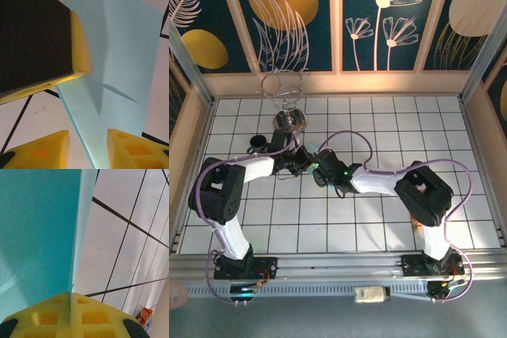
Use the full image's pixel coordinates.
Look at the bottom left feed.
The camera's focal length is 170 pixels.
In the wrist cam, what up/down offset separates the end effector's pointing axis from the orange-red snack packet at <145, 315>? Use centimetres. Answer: 28.9 down
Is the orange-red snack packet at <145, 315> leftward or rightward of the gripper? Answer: right
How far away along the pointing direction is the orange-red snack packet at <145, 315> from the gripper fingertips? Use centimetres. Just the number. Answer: 22.7
